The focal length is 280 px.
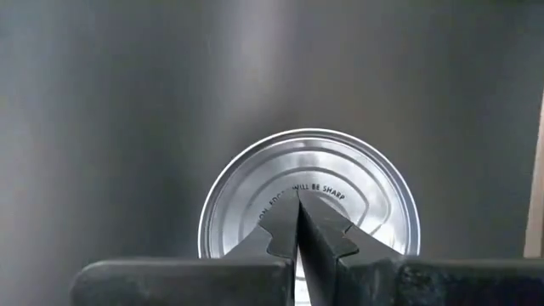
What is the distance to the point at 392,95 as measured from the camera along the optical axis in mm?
132

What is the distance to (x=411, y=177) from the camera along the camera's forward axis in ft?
0.439

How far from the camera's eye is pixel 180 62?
128 mm

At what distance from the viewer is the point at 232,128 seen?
13.3 cm

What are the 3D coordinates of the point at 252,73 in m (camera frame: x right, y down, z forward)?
(-0.010, -0.039, 0.130)

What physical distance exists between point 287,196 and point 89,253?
102 mm

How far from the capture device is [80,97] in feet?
0.417

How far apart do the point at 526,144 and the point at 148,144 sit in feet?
0.618

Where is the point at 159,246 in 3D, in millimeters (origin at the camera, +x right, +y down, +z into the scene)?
(-54, 43, 129)

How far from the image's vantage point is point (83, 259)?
0.129 metres

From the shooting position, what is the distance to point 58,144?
0.128 metres

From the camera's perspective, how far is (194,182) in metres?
0.133

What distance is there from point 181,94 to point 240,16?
0.150ft

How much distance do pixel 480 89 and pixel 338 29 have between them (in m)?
0.077

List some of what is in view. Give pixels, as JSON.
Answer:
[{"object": "silver tin", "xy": [310, 163]}]
